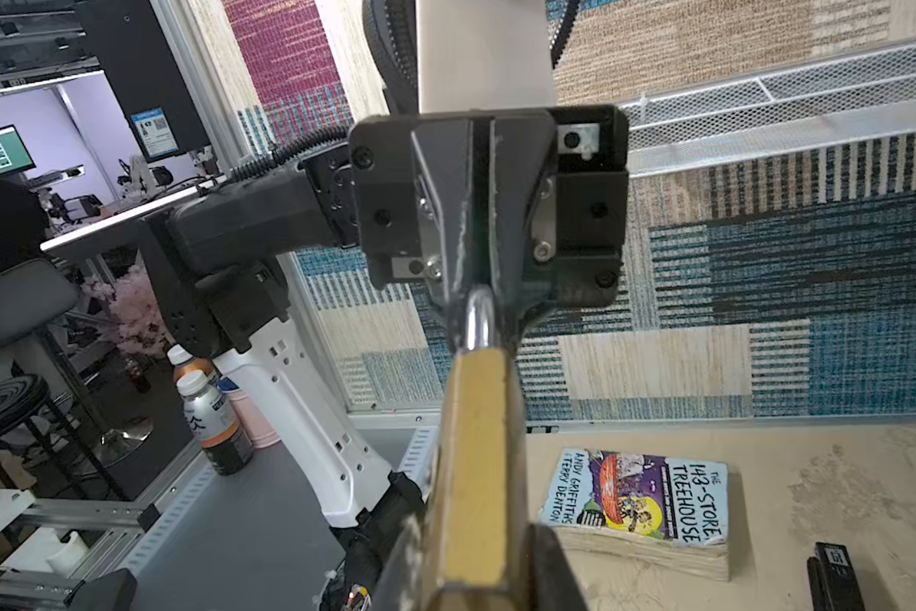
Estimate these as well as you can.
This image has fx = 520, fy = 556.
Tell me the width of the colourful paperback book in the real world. 117 mm
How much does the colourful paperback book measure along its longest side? 190 mm
